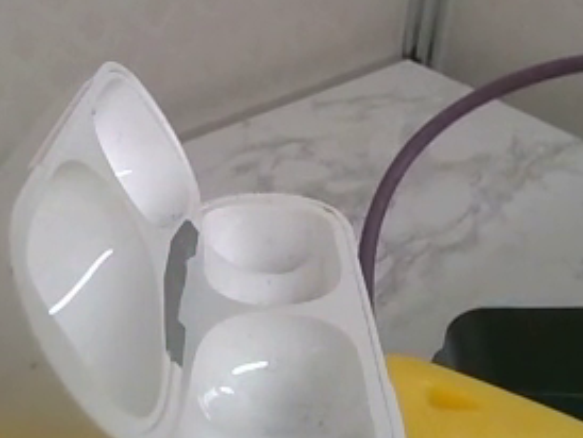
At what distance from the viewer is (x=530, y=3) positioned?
90.7 cm

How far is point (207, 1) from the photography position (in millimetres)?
768

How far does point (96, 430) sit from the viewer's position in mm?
65

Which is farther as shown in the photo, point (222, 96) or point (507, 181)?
point (222, 96)

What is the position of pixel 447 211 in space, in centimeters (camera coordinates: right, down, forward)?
(13.3, -0.7, 71.9)

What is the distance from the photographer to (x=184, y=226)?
97 millimetres

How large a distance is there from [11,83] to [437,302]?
1.239 ft

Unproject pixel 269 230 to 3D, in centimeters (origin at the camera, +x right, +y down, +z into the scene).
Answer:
(-0.3, 0.1, 9.9)

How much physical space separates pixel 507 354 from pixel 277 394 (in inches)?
7.46

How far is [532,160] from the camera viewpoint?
2.637 feet

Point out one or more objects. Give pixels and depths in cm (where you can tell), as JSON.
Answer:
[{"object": "lid", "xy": [67, 277]}, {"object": "charging case", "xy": [269, 383], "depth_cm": 7.6}]

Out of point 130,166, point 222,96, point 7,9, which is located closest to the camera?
point 130,166

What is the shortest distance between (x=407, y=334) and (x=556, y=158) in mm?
311

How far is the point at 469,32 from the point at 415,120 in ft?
0.639

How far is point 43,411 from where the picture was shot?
6.4 centimetres

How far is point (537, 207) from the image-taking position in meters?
0.736

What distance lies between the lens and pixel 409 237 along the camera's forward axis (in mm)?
685

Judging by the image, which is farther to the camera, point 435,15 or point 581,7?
point 435,15
